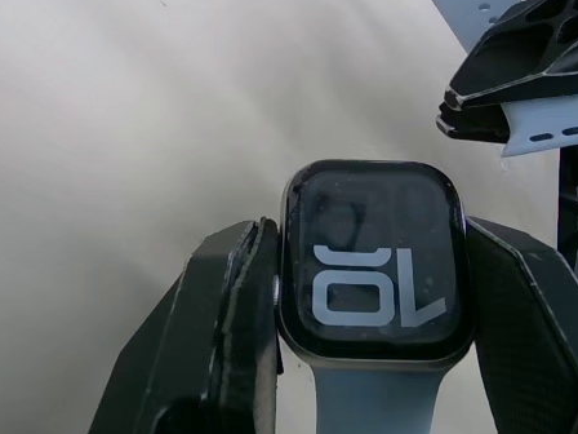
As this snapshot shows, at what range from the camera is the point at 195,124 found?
5.86 inches

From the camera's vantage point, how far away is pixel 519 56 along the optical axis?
0.104 metres

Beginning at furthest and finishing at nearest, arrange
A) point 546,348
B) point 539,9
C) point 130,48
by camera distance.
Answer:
point 130,48 → point 539,9 → point 546,348

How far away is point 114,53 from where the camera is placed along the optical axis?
141mm

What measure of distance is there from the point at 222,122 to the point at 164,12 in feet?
0.127

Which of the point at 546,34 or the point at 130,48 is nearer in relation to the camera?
the point at 546,34

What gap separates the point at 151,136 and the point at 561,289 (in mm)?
108

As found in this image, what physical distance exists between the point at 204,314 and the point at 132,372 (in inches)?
0.41

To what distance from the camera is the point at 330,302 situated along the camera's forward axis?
0.281 feet

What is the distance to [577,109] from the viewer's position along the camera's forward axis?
9.8 cm

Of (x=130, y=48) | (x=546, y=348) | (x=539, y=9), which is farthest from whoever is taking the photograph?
(x=130, y=48)

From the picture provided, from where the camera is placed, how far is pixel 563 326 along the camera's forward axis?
60mm

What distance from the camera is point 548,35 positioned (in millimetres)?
104

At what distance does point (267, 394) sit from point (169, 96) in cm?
10.0

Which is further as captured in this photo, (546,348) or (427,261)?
(427,261)

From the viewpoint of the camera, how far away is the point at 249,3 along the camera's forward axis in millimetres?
182

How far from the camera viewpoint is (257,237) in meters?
0.092

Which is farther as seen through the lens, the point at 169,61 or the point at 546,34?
the point at 169,61

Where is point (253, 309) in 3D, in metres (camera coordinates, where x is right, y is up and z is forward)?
(-0.005, -0.012, 0.070)

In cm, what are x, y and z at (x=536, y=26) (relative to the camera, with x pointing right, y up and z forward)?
(5.3, 4.1, 10.5)

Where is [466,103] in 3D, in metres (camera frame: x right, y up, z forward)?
(0.038, 0.024, 0.107)

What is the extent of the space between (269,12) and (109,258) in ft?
0.373

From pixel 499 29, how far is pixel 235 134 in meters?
0.081
